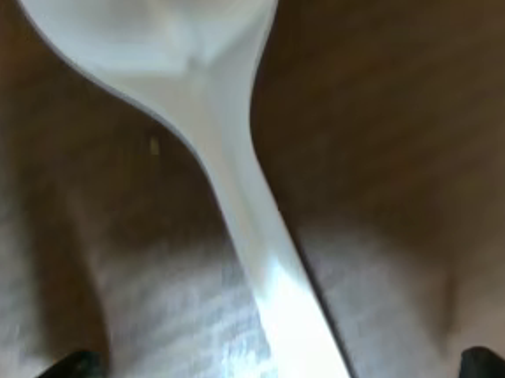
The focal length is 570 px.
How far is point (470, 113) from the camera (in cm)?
9.1
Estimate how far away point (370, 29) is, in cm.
8.6
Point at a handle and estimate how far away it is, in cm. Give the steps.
Pixel: (296, 324)
Endpoints: (262, 326), (318, 304)
Apparent size = √((318 - 262)² + (326 - 304)²) = 60 px
True size ≈ 1.0 cm
Depth = focal length · true size / apparent size = 570 · 1.0 / 60 = 9.5 cm
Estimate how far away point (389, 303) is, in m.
0.101
